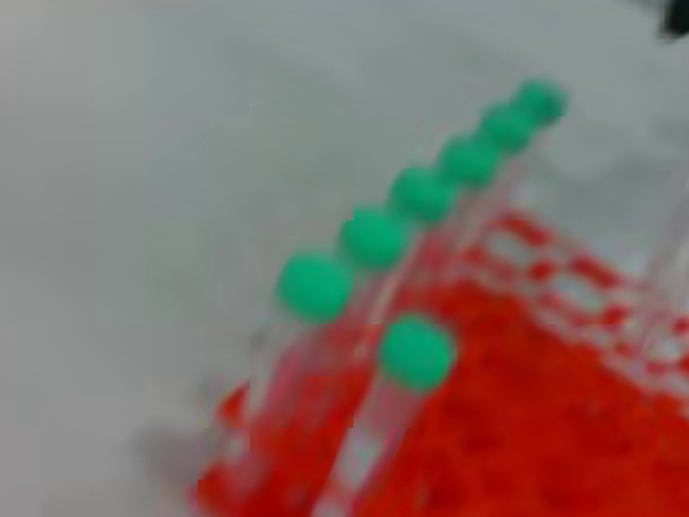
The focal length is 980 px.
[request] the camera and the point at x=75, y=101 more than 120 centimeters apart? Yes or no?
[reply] no
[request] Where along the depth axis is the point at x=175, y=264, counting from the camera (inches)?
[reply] Roughly 17.3 inches from the viewpoint.
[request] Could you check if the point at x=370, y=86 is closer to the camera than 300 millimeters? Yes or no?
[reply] no
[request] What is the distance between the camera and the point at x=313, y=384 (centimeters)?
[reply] Approximately 33.6 centimeters.
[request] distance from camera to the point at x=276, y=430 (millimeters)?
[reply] About 312 millimeters from the camera.
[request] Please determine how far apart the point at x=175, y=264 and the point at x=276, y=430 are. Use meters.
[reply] Roughly 0.147 meters in a straight line.
